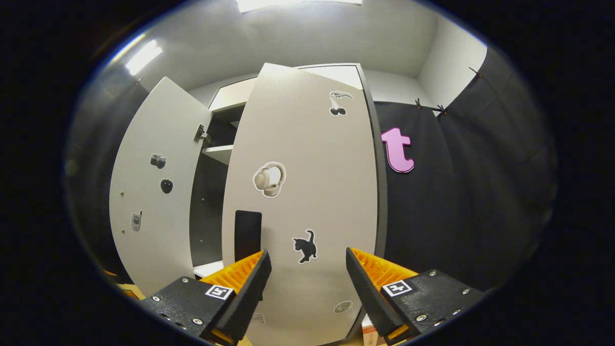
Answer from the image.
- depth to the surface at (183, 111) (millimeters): 336
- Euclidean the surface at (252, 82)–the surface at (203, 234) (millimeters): 620
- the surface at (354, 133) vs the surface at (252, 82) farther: surface at (252, 82)
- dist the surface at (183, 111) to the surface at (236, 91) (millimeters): 207
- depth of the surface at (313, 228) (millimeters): 253
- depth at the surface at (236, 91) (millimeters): 463
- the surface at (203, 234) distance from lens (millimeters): 427
